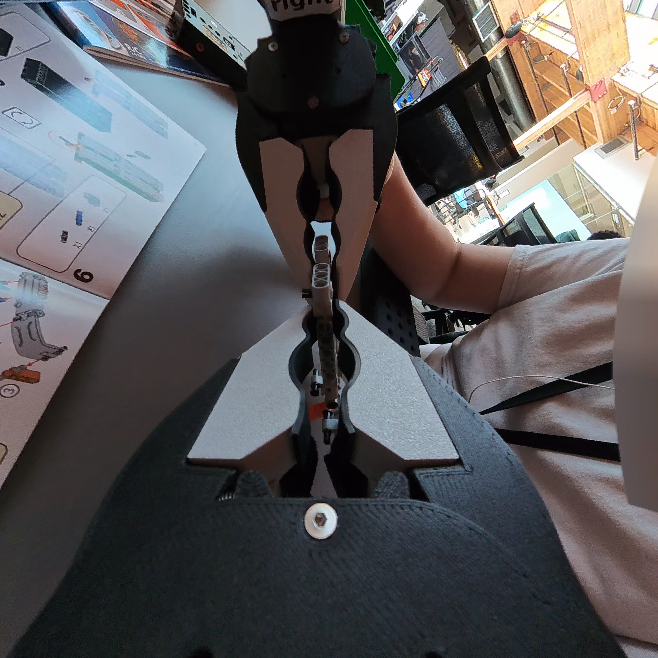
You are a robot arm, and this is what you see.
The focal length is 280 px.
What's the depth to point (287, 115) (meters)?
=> 0.154
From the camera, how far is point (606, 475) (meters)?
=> 0.240
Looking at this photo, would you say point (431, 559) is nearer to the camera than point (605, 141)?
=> Yep.
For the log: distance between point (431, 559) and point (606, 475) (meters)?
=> 0.310
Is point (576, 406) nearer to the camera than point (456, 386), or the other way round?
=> point (576, 406)
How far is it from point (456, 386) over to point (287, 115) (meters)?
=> 0.355
